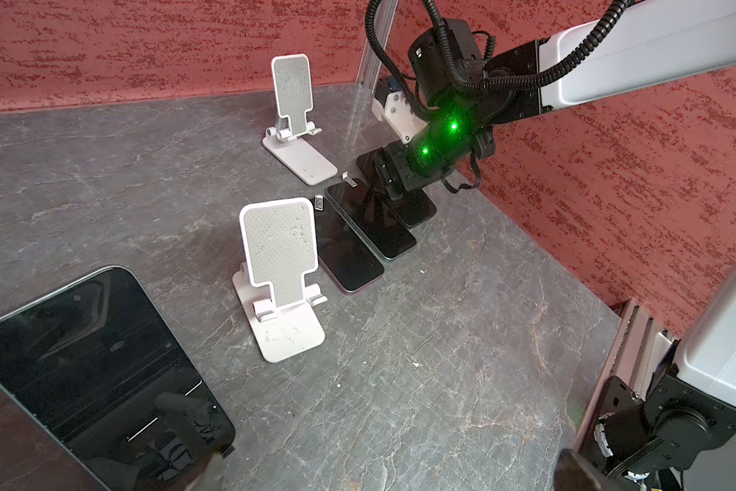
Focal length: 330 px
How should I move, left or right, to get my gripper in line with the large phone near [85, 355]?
left
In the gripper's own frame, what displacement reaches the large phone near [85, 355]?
16.5cm left; 2.7cm down; 8.0cm forward
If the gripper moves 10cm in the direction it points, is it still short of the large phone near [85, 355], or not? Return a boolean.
false
